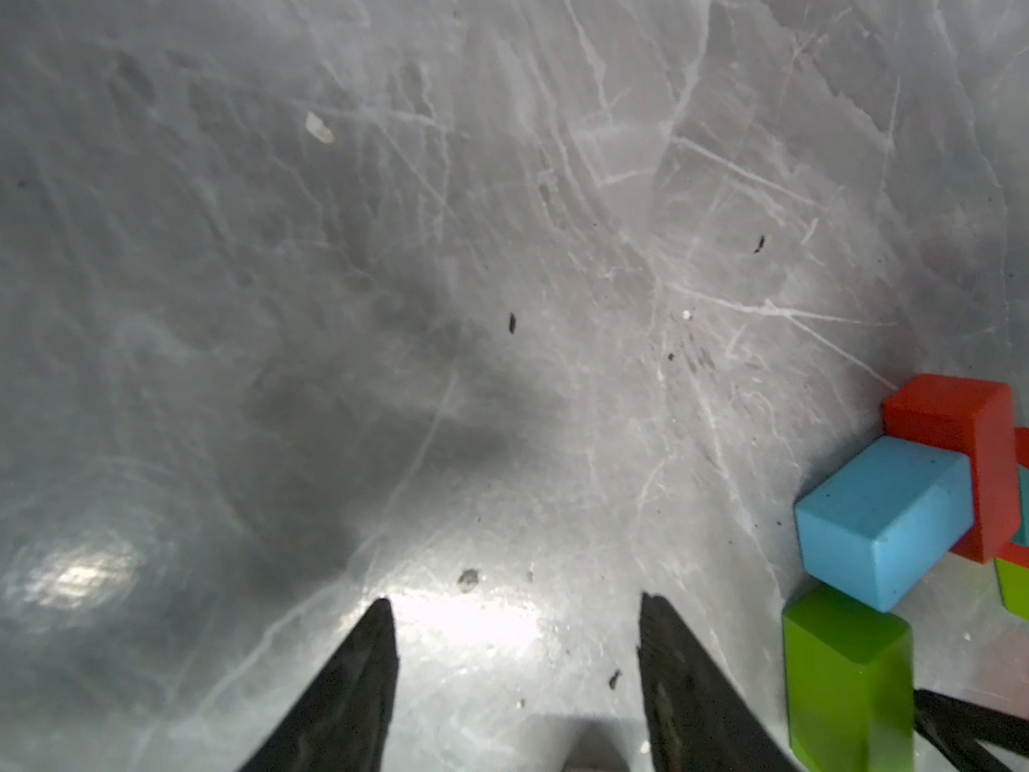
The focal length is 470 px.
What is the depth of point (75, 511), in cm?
8.6
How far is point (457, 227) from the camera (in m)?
0.110
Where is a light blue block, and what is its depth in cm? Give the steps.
Position in the image: (883, 519)
Edges: (820, 579), (949, 450)
Size in the image = √((949 - 820)² + (579 - 450)²) = 182 px
True size ≈ 6.4 cm
Depth = focal length · true size / size in the image = 470 · 6.4 / 182 = 16.5 cm
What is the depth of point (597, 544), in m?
0.136
